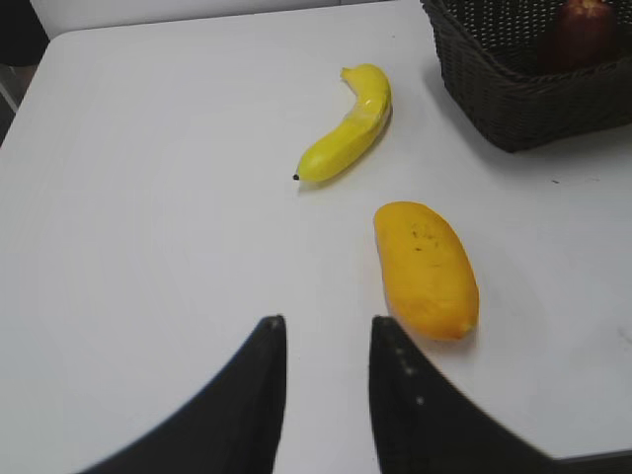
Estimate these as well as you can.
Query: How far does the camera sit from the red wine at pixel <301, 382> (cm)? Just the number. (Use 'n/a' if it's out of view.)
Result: n/a
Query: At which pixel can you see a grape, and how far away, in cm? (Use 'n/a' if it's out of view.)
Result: n/a
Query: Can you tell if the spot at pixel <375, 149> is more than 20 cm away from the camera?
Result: yep
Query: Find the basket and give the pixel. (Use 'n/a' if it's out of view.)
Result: <513, 109>
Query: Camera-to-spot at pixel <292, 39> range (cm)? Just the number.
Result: 58.9
